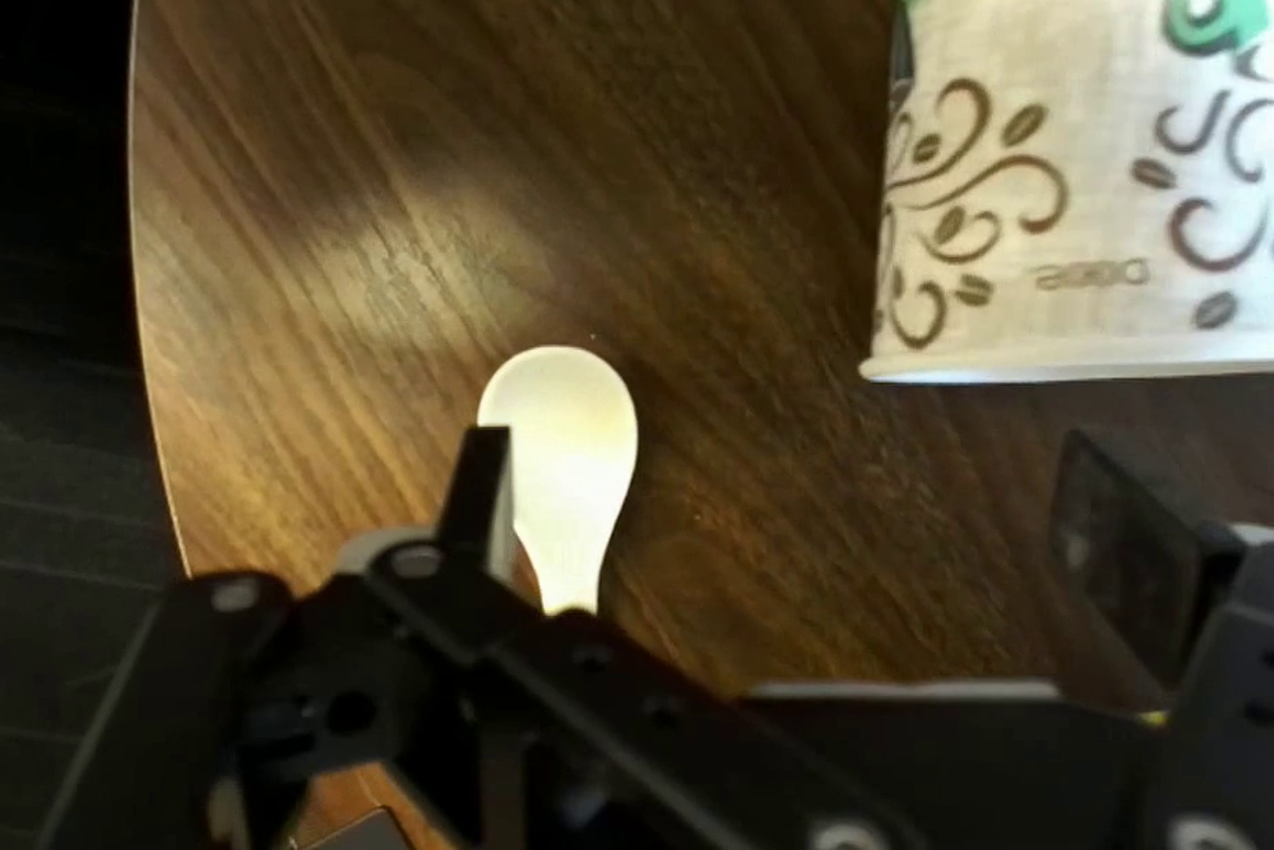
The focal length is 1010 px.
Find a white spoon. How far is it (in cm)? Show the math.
Position in the image: (557, 397)
Edges: (534, 349), (603, 557)
Span in pixels = sqrt((603 - 534)**2 + (557 - 349)**2) = 219 px
Physical span ~ 5.2 cm
Depth = focal length * physical span / span in pixels = 1010 * 5.2 / 219 = 24.0 cm
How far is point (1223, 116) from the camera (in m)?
0.16
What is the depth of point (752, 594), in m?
0.25
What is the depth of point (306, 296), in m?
0.24
